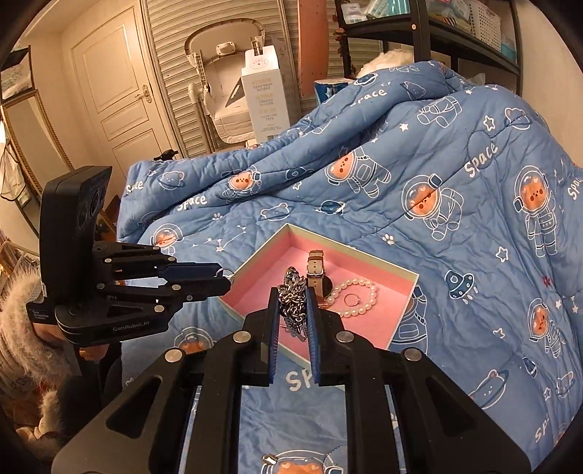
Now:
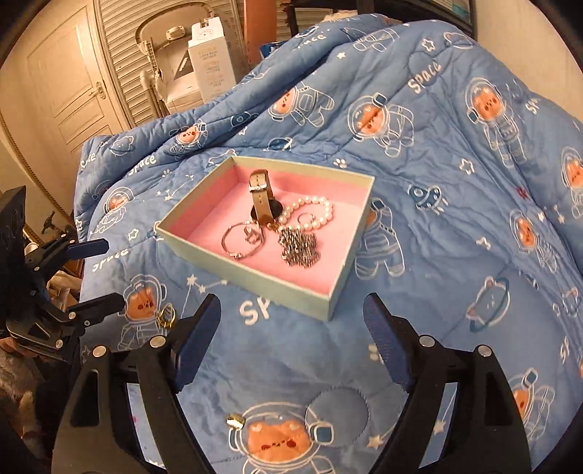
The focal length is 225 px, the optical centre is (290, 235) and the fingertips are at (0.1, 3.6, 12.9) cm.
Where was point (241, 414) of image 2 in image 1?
[275, 455]
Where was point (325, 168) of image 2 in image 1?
[376, 257]
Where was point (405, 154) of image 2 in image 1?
[449, 238]
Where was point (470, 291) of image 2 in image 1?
[474, 380]
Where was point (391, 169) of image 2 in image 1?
[434, 252]
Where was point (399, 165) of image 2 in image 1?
[442, 248]
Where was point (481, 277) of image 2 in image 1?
[486, 368]
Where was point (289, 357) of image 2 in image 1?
[321, 419]
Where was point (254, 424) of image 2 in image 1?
[284, 463]
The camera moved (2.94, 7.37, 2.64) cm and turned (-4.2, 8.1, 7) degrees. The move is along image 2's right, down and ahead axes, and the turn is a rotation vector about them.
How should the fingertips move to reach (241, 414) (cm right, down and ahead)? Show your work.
In image 1: (275, 455)
Lens distortion: too large to triangulate
Depth ≈ 13.3 cm
Right of the camera ≈ -3.9 cm
Down from the camera ≈ 14.2 cm
From the fingertips = (right, down, depth) - fingertips = (-3.9, 14.2, 13.3) - (0.1, 3.6, 12.9) = (-4.0, 10.6, 0.4) cm
If I closed now, would that point be between the fingertips? no
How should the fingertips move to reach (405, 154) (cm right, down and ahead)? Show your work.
In image 1: (449, 238)
Lens distortion: too large to triangulate
Depth ≈ 27.9 cm
Right of the camera ≈ 16.5 cm
Down from the camera ≈ -11.6 cm
From the fingertips = (right, down, depth) - fingertips = (16.5, -11.6, 27.9) - (0.1, 3.6, 12.9) = (16.4, -15.2, 15.0) cm
If I closed now, would that point be between the fingertips? no
